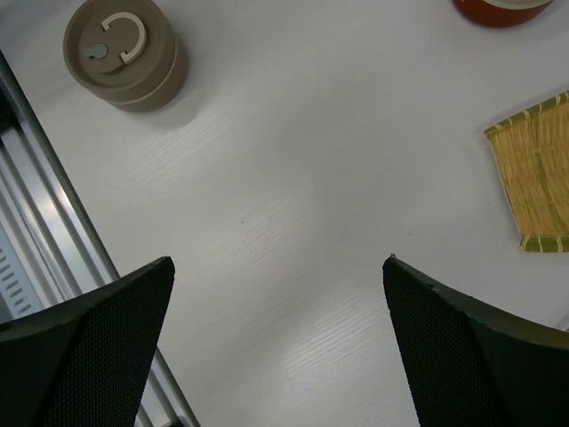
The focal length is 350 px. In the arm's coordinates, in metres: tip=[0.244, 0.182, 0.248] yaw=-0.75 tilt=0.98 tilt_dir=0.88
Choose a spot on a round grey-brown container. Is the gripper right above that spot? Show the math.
Round grey-brown container: at (125, 53)
Going straight down, the gripper lands at: (295, 257)
Offset right in the picture ≈ -0.175 m
Offset up in the picture ≈ 0.207 m
Picture right, in the arm's axes = (cos(yaw), sin(yaw)) = (cos(-0.75), sin(-0.75)) = (0.732, -0.682)
Picture up, in the arm's axes = (-sin(yaw), cos(yaw)) = (0.682, 0.732)
Move = offset right * picture right + offset up * picture up = -0.175 * (0.732, -0.682) + 0.207 * (0.682, 0.732) = (0.013, 0.271) m
Goal = tip + move = (0.244, 0.182) + (0.013, 0.271) = (0.257, 0.453) m
Length of the move = sqrt(0.013^2 + 0.271^2) = 0.271 m
Lined up (within 0.02 m)? 0.271 >= 0.02, so no
